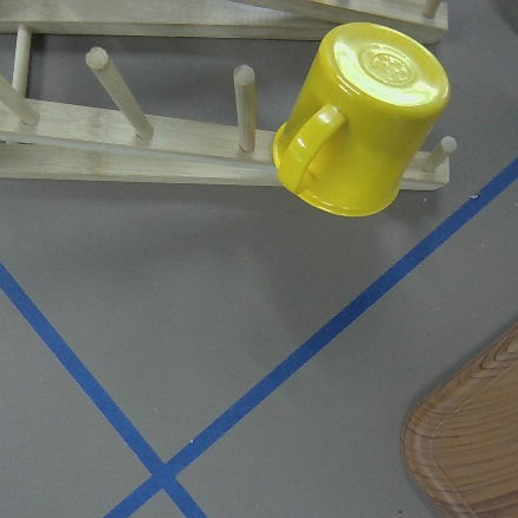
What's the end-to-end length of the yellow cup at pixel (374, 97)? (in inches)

3.6 inches

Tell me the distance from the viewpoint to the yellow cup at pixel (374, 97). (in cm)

24.1 centimeters

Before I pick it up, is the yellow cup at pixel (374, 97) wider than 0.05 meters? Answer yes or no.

Yes

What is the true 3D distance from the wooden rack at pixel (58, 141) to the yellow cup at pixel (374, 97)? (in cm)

16.2 centimeters

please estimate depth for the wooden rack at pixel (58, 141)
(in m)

0.287 meters

